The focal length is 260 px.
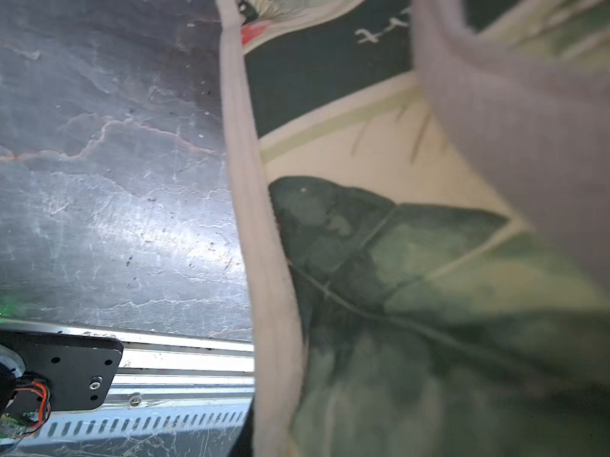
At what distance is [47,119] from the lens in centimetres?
16.4

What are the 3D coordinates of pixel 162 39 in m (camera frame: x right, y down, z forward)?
(-0.107, -0.132, 0.180)

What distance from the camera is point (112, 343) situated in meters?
0.236

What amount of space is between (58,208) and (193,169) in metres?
0.105

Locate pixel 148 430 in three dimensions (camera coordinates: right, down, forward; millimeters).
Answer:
(-185, 223, 294)

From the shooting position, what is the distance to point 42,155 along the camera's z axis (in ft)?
0.555

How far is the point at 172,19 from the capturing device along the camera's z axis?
17.9cm

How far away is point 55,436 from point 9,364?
0.360ft

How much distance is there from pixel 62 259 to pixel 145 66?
0.161m

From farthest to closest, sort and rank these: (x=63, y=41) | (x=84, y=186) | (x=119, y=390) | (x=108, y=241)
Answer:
1. (x=119, y=390)
2. (x=108, y=241)
3. (x=84, y=186)
4. (x=63, y=41)

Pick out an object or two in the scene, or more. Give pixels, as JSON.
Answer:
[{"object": "strap", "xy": [270, 316]}]

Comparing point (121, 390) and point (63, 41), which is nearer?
point (63, 41)

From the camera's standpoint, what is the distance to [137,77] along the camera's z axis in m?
0.181

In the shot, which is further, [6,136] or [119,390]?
[119,390]

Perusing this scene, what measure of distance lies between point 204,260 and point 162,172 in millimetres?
90

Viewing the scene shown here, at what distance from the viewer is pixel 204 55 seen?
7.72 inches

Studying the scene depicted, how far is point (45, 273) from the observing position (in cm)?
19.4

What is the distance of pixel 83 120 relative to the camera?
17.4 cm
